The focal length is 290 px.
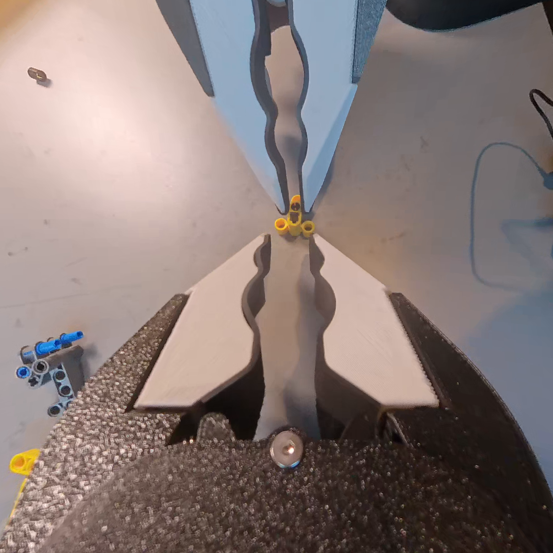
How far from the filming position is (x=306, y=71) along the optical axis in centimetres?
11.7

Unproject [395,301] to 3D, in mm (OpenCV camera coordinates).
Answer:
(39, 8, 91)

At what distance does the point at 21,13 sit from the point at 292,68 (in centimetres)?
23.1

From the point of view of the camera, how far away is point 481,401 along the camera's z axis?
2.44 inches

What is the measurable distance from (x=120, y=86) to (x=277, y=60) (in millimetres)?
117

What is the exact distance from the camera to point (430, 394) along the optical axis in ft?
0.21

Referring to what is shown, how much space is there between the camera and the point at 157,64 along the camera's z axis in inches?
8.52

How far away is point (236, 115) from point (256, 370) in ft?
0.37

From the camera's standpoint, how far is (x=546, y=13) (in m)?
0.20

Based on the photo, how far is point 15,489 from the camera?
156mm

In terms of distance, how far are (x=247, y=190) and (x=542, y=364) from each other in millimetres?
192

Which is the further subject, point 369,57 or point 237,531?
point 369,57

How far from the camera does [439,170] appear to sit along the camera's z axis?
174 mm

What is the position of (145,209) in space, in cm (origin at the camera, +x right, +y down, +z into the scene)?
(-8.3, -4.4, 18.8)

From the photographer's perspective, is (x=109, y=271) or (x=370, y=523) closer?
(x=370, y=523)

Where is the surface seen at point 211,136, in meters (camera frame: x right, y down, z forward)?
(-0.043, -0.096, 0.197)

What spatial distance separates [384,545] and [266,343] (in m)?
0.12

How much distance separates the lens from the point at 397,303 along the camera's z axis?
0.09m

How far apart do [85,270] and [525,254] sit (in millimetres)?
261

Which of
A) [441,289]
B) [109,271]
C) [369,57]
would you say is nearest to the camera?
[441,289]

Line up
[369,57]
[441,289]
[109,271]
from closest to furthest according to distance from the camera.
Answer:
1. [441,289]
2. [109,271]
3. [369,57]

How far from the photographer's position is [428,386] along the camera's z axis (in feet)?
0.22
